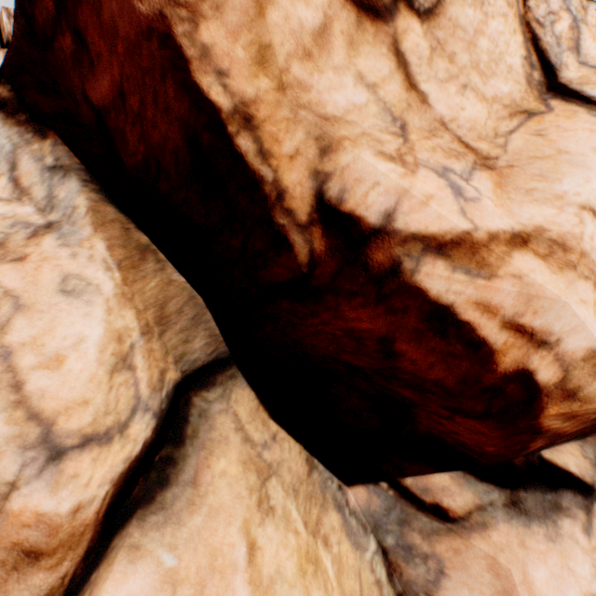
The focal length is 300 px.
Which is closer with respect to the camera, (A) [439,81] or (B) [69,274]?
(B) [69,274]

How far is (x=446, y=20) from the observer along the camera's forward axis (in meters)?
3.99

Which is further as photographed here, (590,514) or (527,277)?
(590,514)

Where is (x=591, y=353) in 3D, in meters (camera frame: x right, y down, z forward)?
(3.13, 0.59, 3.17)

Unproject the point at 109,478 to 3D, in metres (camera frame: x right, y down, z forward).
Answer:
(-1.67, 1.60, 2.64)

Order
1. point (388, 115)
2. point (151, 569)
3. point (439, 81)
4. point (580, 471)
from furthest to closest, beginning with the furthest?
point (580, 471), point (439, 81), point (388, 115), point (151, 569)

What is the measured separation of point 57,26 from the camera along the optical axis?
3146mm

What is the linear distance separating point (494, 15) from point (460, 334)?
5.03 metres

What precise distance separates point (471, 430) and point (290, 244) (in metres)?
3.27

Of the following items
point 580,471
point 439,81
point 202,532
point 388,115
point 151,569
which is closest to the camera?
point 151,569

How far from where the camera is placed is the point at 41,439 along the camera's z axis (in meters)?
2.34

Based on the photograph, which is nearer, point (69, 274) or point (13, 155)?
point (69, 274)

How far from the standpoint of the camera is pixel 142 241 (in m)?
3.77

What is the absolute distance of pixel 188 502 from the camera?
3367 mm

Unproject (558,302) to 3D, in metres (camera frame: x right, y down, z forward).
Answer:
(2.61, 0.04, 2.98)

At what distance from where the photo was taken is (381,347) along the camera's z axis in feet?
11.8

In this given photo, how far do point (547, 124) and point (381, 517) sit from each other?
643 cm

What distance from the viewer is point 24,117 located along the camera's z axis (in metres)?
3.52

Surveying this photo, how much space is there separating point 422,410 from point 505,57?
5.52 m

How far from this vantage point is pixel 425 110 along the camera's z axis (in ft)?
12.6

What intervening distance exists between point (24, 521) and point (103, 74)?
13.6ft

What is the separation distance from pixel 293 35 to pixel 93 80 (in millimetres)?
2256

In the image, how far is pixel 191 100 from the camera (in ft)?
9.40
